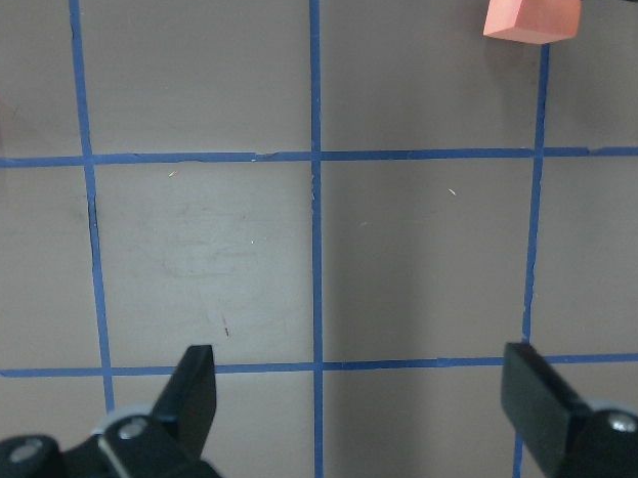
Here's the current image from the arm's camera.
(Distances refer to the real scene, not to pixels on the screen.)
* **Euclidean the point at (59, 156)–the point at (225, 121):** 0.176 m
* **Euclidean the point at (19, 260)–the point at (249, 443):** 0.322 m
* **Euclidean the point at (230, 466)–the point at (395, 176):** 0.378 m
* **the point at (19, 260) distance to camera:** 0.506 m
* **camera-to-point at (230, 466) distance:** 0.546 m
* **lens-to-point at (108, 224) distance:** 0.504 m
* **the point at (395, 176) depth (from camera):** 0.509 m
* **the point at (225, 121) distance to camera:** 0.495 m
